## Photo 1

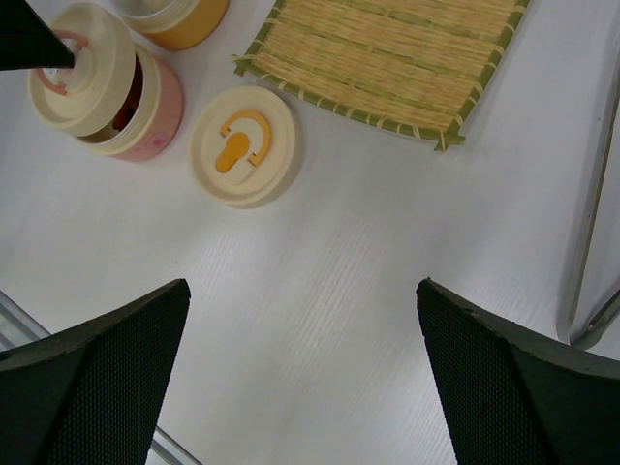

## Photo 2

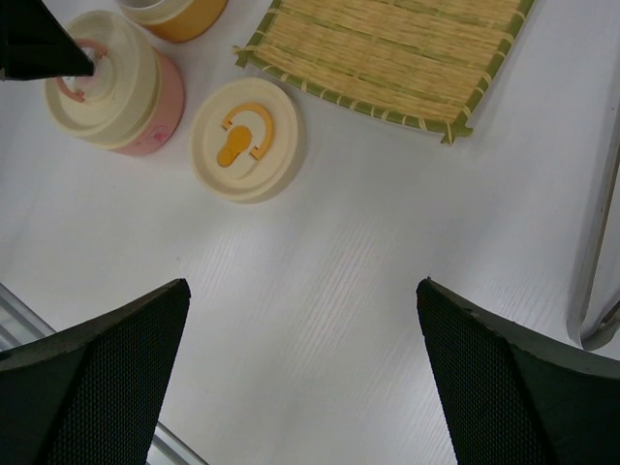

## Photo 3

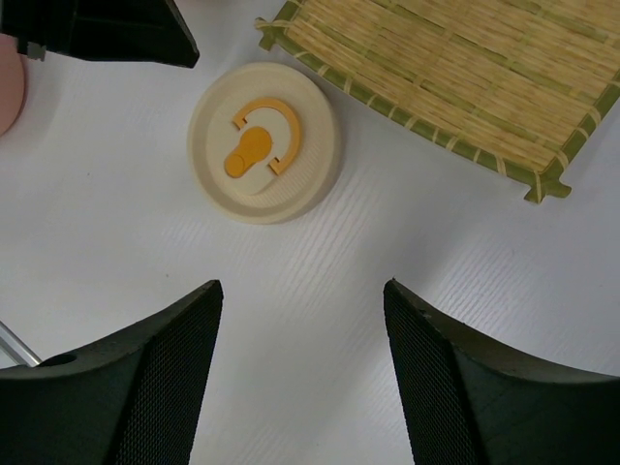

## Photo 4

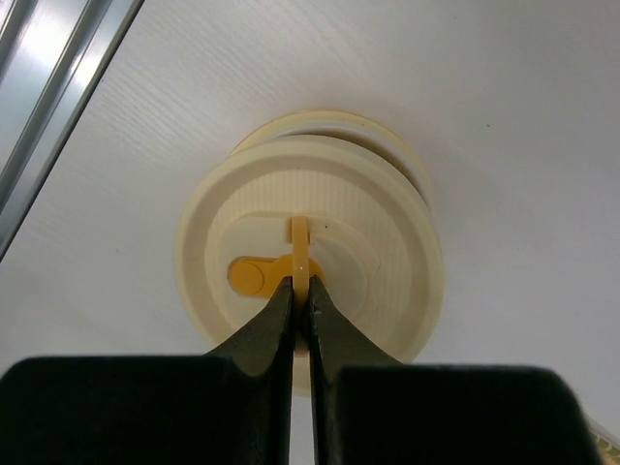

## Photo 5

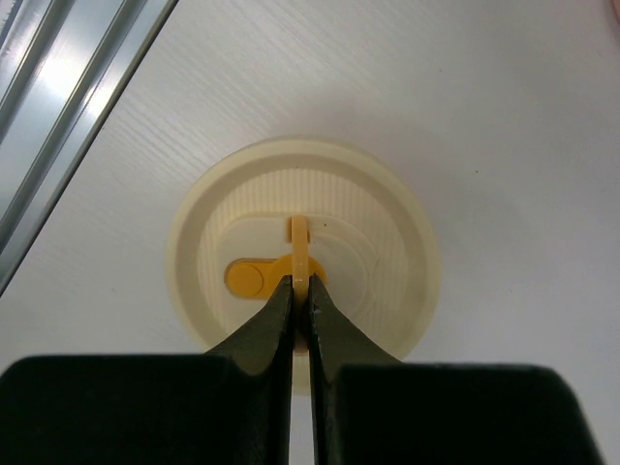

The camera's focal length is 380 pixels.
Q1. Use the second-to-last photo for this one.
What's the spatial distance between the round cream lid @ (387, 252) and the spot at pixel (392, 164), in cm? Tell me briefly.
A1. My estimate is 3.8 centimeters.

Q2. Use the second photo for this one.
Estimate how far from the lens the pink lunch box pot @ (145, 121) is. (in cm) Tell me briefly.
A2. It's 35.5 centimeters away.

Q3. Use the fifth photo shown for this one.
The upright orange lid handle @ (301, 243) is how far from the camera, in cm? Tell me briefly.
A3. Its depth is about 14.7 centimeters.

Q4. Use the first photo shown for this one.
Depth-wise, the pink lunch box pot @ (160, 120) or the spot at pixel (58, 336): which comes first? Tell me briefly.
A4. The spot at pixel (58, 336) sits closer.

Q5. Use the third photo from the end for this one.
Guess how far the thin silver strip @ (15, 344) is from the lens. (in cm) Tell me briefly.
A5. It's 37.4 centimeters away.

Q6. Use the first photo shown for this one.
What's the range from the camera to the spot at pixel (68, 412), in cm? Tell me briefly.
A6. That's 7.5 centimeters.

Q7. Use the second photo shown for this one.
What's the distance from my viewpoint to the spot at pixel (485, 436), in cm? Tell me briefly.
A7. That's 9.4 centimeters.

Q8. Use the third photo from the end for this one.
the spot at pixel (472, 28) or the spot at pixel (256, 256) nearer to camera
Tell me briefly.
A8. That's the spot at pixel (472, 28).

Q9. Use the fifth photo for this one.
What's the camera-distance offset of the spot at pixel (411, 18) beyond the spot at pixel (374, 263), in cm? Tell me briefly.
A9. Roughly 4.0 centimeters.

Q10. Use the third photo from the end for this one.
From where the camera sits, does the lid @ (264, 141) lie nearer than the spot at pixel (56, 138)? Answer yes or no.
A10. Yes

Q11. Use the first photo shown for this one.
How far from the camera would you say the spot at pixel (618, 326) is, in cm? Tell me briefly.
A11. 26.6 centimeters from the camera.

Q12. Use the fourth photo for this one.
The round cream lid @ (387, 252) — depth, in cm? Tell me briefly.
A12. Looks like 15.3 centimeters.

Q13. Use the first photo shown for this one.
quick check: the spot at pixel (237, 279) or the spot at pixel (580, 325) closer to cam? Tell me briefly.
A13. The closer one is the spot at pixel (580, 325).

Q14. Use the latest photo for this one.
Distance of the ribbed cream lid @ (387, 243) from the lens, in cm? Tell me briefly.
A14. It's roughly 15.4 centimeters from the lens.

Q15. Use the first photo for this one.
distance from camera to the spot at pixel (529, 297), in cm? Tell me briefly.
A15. Close to 28.4 centimeters.

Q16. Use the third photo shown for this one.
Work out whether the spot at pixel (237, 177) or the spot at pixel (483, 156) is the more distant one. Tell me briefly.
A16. I think the spot at pixel (237, 177).

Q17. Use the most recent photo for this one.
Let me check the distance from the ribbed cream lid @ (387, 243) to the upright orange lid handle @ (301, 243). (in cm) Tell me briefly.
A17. About 3.5 centimeters, straight-line.

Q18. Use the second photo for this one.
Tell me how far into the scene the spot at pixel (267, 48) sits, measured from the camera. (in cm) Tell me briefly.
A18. The camera is 34.3 centimeters from the spot at pixel (267, 48).

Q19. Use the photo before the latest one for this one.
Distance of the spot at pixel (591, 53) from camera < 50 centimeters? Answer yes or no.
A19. Yes

